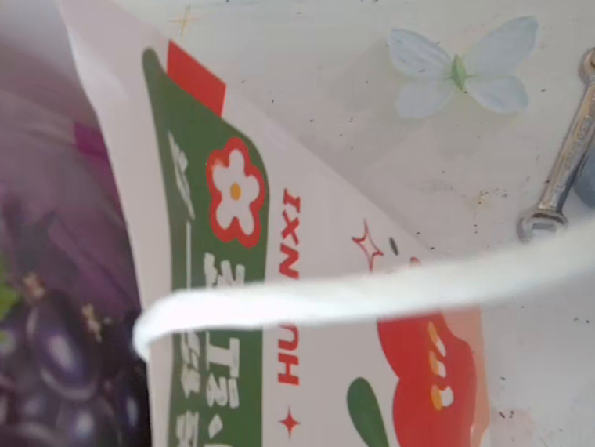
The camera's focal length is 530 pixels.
Query: Looking at this photo, what's the depth of point [361, 7] in centimetres? Digits only.
Result: 51.1
Query: camera to point [247, 439] distance pls
Report lengths in centimetres. Digits only.
Result: 11.1
Query: What depth does the camera see point [402, 395] at in centimetres? Digits only.
Result: 17.9
Query: How far back from the lens is point [506, 213] in centimetres? Digits only.
Result: 40.8
